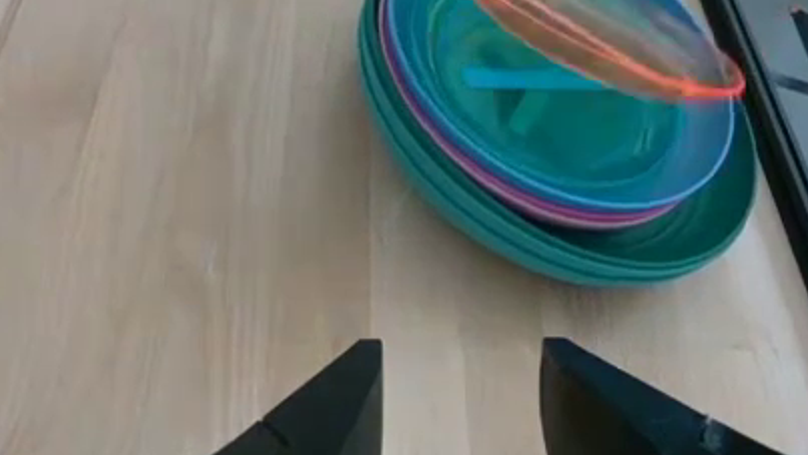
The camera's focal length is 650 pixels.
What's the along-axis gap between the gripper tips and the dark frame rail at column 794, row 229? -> 32.2 cm.
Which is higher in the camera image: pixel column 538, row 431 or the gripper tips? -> The gripper tips.
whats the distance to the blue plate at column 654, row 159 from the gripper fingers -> 26.6 cm.
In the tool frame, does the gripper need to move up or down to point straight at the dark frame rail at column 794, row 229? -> Down.
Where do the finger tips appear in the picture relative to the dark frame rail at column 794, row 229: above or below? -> Below.
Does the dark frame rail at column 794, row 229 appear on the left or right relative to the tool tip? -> Right.
